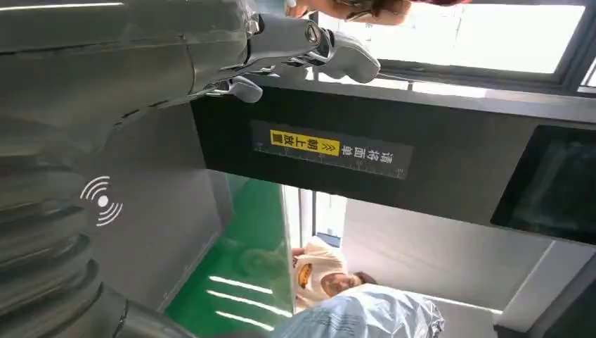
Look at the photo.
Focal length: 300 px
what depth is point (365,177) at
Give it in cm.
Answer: About 37.0 cm
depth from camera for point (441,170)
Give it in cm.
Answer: About 33.6 cm
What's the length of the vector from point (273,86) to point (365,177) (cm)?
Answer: About 15.4 cm
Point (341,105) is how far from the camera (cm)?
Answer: About 33.2 cm
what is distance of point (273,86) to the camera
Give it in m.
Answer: About 0.345 m
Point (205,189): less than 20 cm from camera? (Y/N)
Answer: N
